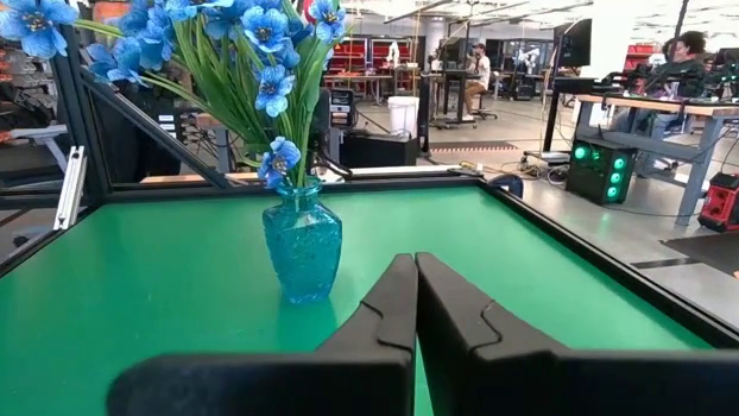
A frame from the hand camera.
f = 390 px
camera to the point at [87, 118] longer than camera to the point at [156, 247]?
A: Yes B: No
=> A: Yes
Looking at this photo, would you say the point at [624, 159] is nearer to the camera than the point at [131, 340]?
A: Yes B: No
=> B: No
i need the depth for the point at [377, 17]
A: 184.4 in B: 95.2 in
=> A: 184.4 in
